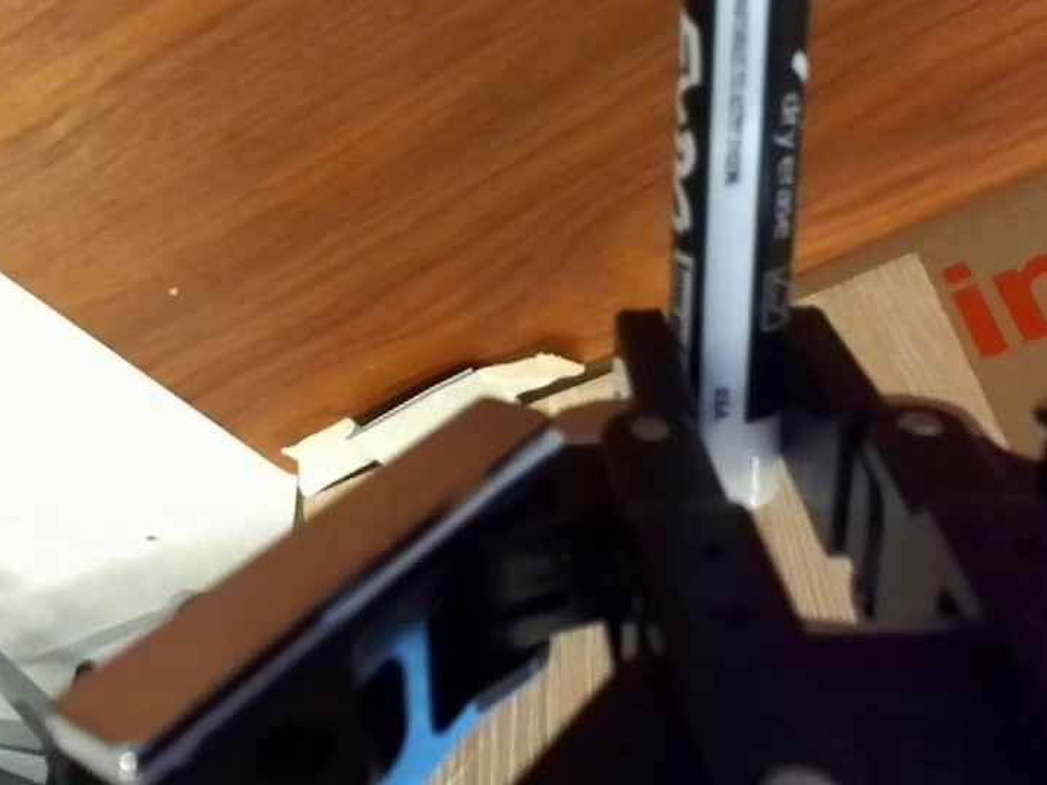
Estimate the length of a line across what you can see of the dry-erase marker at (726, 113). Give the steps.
Physical size ≈ 1.6 cm
Endpoints: (678, 111), (802, 118)
Size in pixels = sqrt((802 - 678)^2 + (118 - 111)^2) = 124 px
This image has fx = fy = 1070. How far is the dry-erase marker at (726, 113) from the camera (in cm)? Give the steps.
Depth = focal length * physical size / size in pixels = 1070 * 1.6 / 124 = 13.8 cm
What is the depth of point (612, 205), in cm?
28.0
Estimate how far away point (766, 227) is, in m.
0.143
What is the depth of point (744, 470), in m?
0.156
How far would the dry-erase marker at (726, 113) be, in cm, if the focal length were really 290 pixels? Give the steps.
Depth = focal length * physical size / size in pixels = 290 * 1.6 / 124 = 3.7 cm
